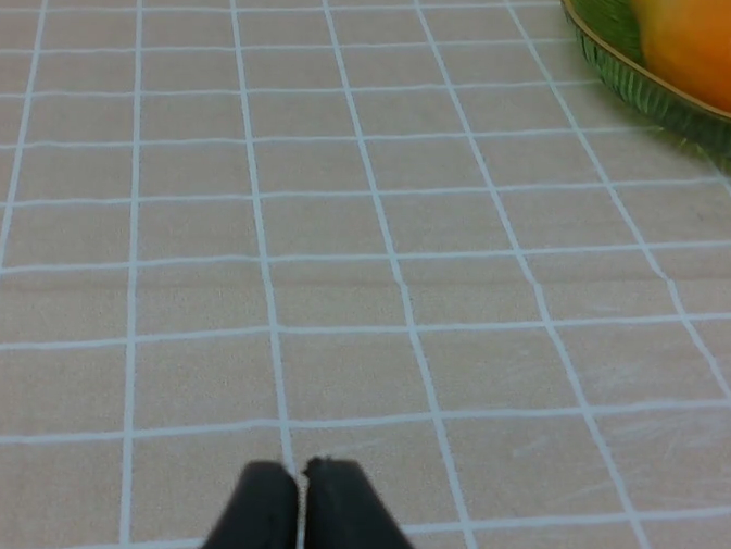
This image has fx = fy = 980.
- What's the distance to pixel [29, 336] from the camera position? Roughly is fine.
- 31 cm.
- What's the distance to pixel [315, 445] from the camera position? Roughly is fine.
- 29 cm.
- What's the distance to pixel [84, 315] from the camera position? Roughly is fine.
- 32 cm.
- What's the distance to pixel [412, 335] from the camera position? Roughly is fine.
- 33 cm.
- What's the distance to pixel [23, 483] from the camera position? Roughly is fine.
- 27 cm.
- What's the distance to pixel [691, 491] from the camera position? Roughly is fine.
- 29 cm.
